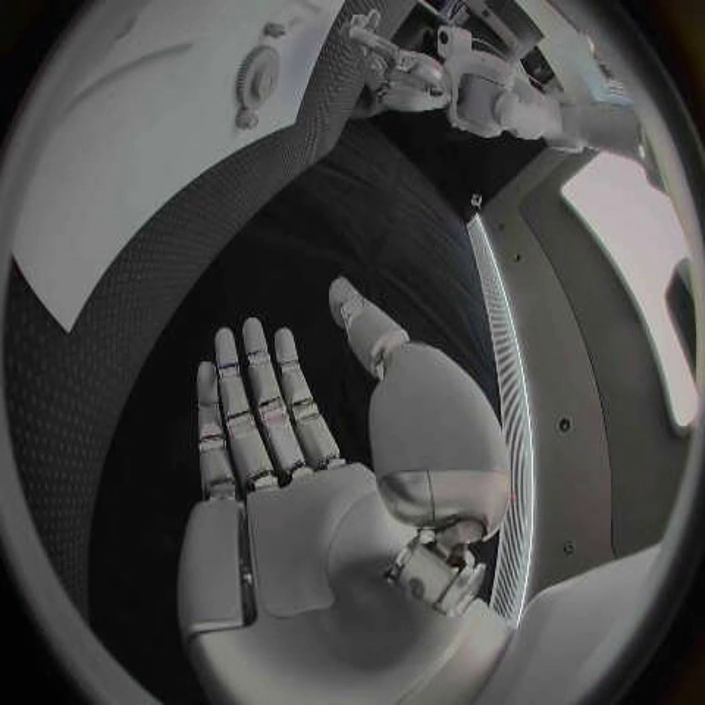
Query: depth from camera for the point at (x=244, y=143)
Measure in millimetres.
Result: 186mm
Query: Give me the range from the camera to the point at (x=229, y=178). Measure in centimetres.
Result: 20.7cm
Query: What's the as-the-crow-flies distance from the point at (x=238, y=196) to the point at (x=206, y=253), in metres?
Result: 0.091m
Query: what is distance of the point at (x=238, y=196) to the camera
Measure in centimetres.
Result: 25.8cm
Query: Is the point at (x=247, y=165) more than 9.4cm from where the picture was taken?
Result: Yes
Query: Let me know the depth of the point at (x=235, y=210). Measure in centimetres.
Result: 27.6cm
